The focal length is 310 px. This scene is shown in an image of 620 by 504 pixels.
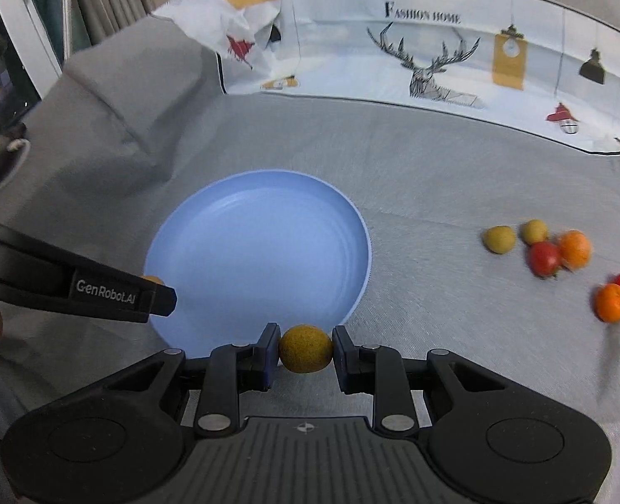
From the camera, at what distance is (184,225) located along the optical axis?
0.930ft

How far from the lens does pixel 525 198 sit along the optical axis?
0.904 feet

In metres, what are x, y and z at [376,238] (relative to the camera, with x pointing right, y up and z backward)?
(0.059, 0.012, -0.271)

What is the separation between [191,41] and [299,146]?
22.2 cm

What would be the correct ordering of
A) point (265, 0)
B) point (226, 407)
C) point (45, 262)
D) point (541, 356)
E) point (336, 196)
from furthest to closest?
point (265, 0)
point (336, 196)
point (541, 356)
point (45, 262)
point (226, 407)

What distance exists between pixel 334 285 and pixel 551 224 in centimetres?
23.8

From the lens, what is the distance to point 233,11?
38.1cm

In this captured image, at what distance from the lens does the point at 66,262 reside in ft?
0.32

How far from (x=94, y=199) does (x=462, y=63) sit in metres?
0.56

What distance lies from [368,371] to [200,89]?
41.9 cm

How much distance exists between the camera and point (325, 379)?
0.674 feet

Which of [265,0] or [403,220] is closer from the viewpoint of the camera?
[403,220]

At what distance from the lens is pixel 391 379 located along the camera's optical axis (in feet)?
0.25

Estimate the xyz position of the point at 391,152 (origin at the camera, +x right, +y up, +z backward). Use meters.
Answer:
(0.093, 0.114, -0.335)

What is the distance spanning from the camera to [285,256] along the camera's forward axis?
0.859 ft

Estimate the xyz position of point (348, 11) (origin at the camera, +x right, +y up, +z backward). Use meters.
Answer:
(0.066, 0.404, -0.406)

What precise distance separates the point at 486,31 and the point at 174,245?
541 millimetres

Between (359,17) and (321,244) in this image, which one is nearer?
(321,244)

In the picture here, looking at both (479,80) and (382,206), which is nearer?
(382,206)

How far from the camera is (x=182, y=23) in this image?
0.33 meters

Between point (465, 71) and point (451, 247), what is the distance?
361mm

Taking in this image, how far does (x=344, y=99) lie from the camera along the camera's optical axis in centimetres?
40.9

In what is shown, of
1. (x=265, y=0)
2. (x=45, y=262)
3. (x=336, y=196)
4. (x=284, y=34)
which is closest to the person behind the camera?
(x=45, y=262)
